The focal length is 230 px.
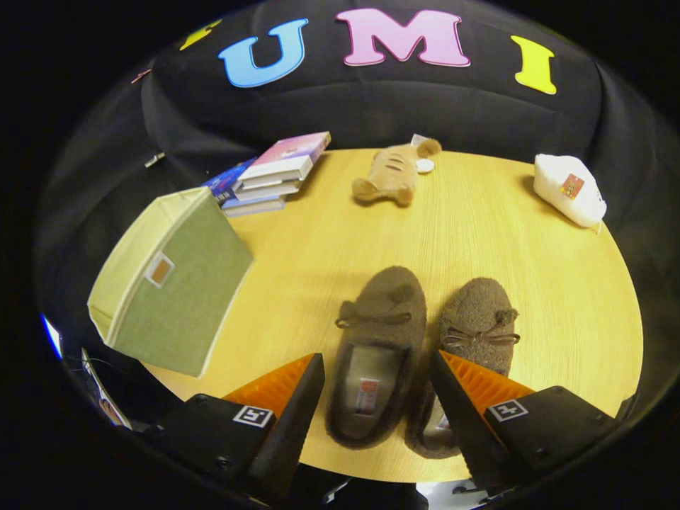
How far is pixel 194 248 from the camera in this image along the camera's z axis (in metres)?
0.274

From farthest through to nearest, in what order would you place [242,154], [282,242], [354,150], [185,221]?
1. [242,154]
2. [354,150]
3. [282,242]
4. [185,221]

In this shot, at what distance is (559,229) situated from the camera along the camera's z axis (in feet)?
0.967

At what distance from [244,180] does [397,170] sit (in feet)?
1.056

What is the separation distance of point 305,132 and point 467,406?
856 mm

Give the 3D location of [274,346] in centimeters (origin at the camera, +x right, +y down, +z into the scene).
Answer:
(-9.4, 14.1, 28.7)

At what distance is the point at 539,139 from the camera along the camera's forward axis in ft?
1.507

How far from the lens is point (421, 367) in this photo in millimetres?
221

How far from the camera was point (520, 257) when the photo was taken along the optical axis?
0.284m

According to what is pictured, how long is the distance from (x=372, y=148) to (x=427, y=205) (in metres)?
0.414

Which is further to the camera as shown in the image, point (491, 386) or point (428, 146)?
point (428, 146)

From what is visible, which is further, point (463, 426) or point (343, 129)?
point (343, 129)

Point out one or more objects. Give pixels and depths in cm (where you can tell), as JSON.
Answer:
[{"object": "tan plush toy", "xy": [388, 176], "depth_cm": 40.2}, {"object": "storage box", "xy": [173, 283]}, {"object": "round wooden table", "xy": [356, 240], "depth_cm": 38.2}, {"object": "white pouch", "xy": [569, 190], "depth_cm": 24.6}]

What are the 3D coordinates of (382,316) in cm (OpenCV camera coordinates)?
(3.8, 6.6, 20.5)

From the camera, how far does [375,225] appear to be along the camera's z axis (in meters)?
0.396

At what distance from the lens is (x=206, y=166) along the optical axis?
0.890 m

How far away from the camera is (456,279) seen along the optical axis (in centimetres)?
28.9

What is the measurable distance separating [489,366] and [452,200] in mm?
362
